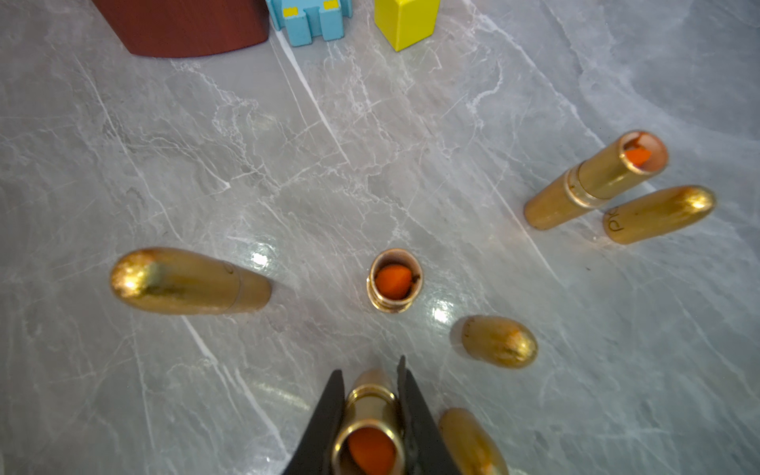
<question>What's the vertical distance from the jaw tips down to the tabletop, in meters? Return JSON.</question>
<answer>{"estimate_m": 0.033}</answer>
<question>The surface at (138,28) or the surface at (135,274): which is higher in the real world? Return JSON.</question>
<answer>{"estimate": "surface at (135,274)"}</answer>
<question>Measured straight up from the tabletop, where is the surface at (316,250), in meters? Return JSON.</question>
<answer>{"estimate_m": 0.000}</answer>
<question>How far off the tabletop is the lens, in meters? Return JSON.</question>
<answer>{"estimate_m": 0.139}</answer>
